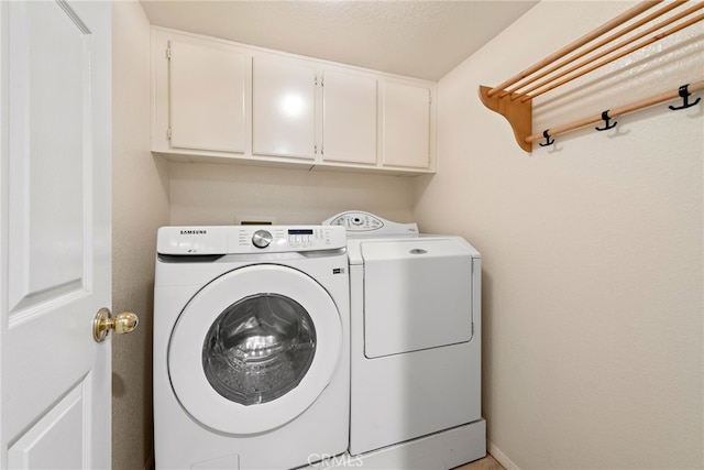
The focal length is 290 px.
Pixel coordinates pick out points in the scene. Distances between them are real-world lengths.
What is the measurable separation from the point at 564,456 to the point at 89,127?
6.44ft

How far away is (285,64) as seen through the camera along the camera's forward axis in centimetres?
169

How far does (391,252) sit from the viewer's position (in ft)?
4.58

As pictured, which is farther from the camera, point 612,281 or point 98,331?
point 612,281

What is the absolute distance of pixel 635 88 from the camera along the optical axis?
99 cm

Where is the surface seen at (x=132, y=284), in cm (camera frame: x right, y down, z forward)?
(-93, 21, 122)

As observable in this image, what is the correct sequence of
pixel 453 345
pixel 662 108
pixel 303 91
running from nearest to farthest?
pixel 662 108
pixel 453 345
pixel 303 91

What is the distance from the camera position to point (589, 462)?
44.6 inches

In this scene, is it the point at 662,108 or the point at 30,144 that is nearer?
the point at 30,144

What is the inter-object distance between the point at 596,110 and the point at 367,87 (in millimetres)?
1234

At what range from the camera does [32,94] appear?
0.45 meters

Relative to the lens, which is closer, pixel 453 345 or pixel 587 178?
pixel 587 178

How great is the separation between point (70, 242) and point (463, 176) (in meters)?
1.79

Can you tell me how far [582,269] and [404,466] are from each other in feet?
3.89

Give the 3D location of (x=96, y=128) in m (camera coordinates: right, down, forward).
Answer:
(-0.57, -0.24, 0.64)

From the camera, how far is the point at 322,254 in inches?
50.4

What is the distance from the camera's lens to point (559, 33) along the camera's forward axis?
124cm

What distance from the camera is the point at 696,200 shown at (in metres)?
0.86

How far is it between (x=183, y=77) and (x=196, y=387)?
1485mm

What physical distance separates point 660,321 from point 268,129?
188 centimetres

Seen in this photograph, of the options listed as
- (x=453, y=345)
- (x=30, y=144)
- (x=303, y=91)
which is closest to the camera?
(x=30, y=144)

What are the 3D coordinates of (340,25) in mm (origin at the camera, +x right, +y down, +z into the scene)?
(-59, -1074, 1483)

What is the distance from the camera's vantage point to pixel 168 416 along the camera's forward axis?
1.06 metres
